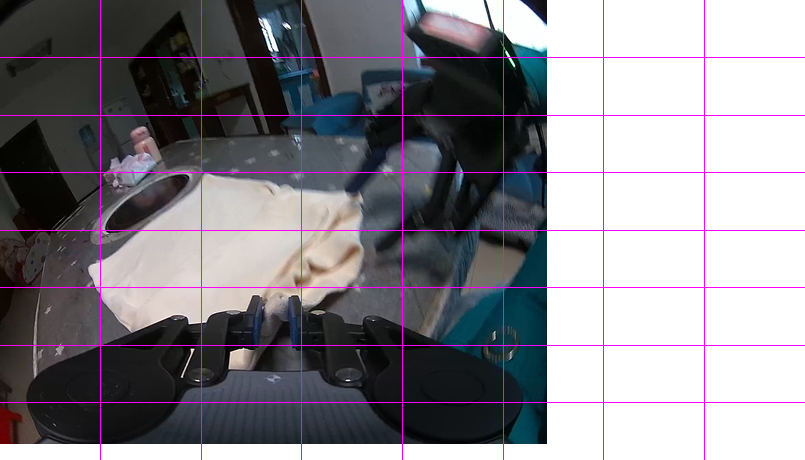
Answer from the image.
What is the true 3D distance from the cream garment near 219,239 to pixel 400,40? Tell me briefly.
distance from the cream garment near 219,239 to pixel 400,40 is roughly 1948mm
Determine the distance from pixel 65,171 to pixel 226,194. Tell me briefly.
Pixel 65,171 and pixel 226,194 sit about 4909mm from each other.
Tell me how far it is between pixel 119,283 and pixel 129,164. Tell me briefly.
distance from pixel 119,283 to pixel 129,164 is roughly 547mm
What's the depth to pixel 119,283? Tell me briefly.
Pixel 119,283 has a depth from the camera of 293mm.
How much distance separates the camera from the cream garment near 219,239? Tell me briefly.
Relative to the camera, the cream garment near 219,239 sits at a depth of 308mm.
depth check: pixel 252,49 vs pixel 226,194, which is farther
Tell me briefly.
Of pixel 252,49 and pixel 226,194, the one with the larger depth is pixel 252,49.
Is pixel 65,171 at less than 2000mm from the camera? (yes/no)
No.
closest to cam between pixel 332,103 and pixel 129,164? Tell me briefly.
Of pixel 332,103 and pixel 129,164, the shallower in depth is pixel 129,164.
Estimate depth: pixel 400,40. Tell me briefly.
Seen from the camera, pixel 400,40 lies at a depth of 1220mm.
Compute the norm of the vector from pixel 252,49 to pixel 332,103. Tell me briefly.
The Euclidean distance from pixel 252,49 to pixel 332,103 measures 1433mm.
